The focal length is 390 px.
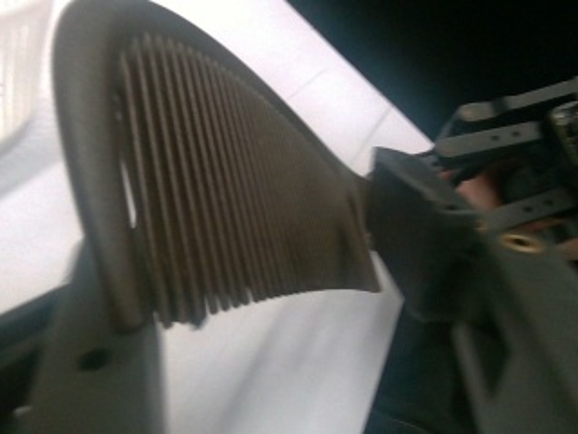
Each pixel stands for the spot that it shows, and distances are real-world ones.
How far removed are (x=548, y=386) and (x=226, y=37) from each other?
40.5 centimetres

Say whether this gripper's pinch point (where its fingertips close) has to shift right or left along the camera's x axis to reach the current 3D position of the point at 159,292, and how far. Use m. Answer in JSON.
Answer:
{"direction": "left", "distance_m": 0.024}

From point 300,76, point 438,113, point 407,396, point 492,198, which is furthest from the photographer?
point 438,113

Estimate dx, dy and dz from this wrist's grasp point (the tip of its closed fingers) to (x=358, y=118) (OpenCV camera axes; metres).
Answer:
(0.081, -0.110, 0.354)

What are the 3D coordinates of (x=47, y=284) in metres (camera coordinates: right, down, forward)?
(-0.125, 0.035, 0.196)

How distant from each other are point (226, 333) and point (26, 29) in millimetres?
188

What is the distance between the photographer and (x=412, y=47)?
1.835ft

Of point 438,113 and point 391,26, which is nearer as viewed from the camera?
point 391,26

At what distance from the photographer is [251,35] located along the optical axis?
42.2 cm

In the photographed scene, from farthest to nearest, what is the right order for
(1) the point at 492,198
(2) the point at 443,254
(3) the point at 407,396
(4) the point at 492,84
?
(4) the point at 492,84 > (3) the point at 407,396 > (1) the point at 492,198 > (2) the point at 443,254

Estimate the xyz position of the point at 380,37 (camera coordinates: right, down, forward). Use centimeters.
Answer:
(13.3, -26.4, 58.1)

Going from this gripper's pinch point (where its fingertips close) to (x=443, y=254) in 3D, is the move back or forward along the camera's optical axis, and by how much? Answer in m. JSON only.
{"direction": "back", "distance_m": 0.019}

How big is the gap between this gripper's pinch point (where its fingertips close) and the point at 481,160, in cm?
13.2

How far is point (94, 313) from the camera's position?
0.07 meters

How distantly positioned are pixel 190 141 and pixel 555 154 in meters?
0.18

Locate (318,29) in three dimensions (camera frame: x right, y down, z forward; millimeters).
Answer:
(39, -247, 520)

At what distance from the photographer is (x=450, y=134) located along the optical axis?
0.20 m

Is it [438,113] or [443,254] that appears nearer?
[443,254]

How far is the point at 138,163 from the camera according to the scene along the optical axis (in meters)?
0.07

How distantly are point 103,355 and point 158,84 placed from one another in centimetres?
5.2

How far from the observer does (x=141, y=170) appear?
74 mm

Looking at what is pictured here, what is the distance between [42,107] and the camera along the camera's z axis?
242mm

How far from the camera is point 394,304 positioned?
34.2 cm

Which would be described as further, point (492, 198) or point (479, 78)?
point (479, 78)

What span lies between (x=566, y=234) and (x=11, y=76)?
267mm

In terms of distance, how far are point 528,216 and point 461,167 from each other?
37 millimetres

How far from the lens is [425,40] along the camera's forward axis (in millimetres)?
547
